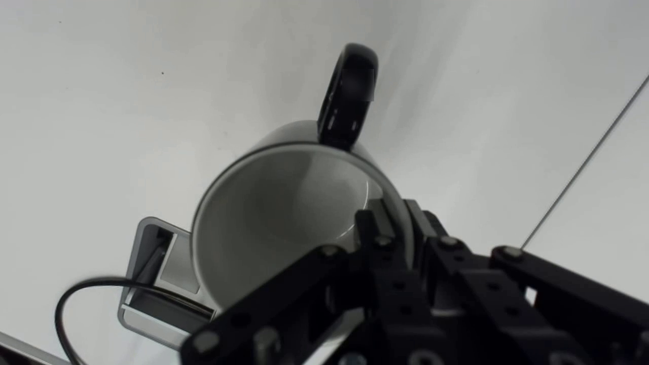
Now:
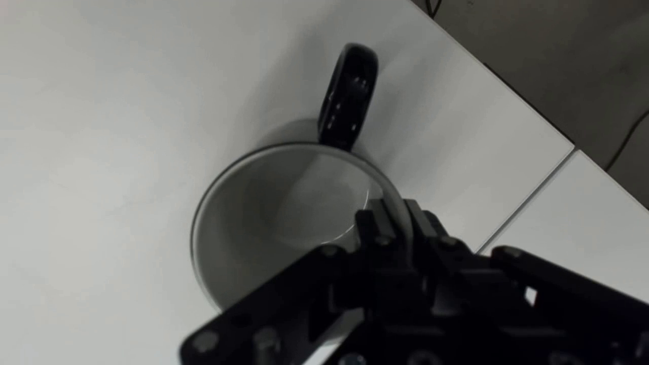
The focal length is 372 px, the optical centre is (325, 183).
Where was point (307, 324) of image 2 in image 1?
on the gripper
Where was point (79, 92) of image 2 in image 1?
out of view
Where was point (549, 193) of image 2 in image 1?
out of view
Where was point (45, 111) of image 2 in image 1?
out of view
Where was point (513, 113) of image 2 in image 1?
out of view
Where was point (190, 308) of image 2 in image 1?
[425, 132]
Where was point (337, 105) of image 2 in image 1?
moved
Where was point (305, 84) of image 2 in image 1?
out of view
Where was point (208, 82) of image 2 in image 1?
out of view
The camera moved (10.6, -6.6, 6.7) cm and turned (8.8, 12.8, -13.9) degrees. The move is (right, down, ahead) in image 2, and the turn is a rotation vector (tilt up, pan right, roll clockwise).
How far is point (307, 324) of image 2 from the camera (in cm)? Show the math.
Same point in image 1: it moves with the camera, so can't triangulate
Depth: about 10.4 cm
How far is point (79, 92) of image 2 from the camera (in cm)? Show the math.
Same point in image 1: out of view, so can't triangulate
Depth: about 22.4 cm
